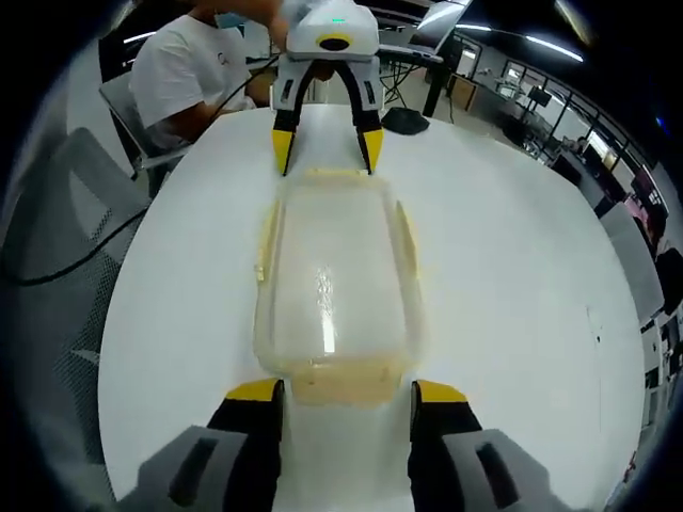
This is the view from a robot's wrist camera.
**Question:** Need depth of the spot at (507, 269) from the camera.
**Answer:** About 18.7 centimetres

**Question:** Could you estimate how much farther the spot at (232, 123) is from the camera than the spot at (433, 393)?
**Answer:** About 21.2 centimetres

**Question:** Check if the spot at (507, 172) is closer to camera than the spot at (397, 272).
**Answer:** Nope

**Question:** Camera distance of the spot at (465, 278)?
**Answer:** About 17.6 centimetres

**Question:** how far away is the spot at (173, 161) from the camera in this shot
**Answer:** About 40.8 centimetres

